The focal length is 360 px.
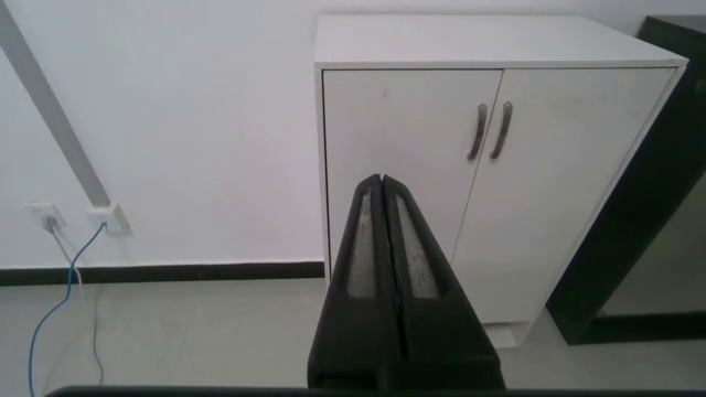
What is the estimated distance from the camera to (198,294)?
3.372 feet

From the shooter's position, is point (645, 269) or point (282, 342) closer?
point (645, 269)

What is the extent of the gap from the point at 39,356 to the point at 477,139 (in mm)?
1142

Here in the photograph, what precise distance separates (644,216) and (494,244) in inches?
11.17

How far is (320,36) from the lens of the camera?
1.698ft

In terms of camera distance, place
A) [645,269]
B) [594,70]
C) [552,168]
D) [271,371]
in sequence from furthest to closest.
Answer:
[271,371] → [645,269] → [552,168] → [594,70]

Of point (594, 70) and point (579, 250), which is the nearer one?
point (594, 70)

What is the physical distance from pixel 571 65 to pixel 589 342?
0.815m

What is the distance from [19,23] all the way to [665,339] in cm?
160.1

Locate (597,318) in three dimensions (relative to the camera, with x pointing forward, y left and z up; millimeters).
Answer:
(815, -557, -259)

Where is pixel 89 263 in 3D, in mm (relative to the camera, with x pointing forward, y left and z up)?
(1004, 723, -165)

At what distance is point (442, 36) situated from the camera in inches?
20.83

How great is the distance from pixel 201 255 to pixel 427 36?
0.809m

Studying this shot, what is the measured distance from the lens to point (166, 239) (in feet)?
3.163

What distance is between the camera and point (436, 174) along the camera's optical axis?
0.554 metres

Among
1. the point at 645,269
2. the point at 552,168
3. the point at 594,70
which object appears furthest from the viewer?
the point at 645,269

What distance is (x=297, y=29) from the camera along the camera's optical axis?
656 mm

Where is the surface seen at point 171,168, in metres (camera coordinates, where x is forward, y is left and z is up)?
(0.824, 0.407, 0.081)

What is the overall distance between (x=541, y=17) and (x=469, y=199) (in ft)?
1.220

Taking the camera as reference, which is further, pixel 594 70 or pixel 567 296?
pixel 567 296

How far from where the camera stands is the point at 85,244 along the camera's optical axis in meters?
0.960

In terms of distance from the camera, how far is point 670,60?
0.463 metres

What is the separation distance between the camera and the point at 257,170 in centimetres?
84.1
